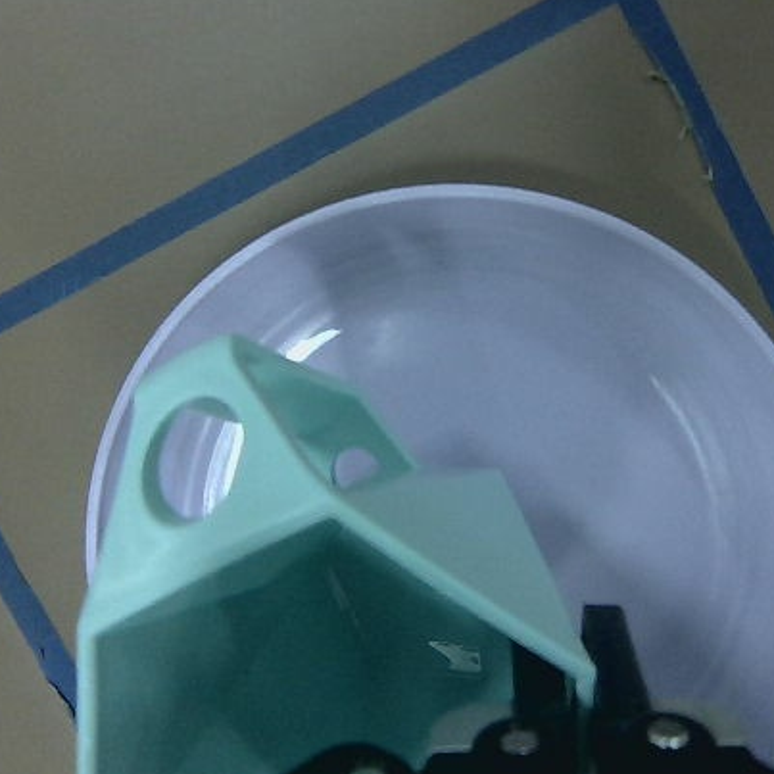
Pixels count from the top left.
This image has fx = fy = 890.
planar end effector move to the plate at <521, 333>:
Left 0.01 metres, up 0.05 metres
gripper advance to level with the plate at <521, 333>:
0.09 metres
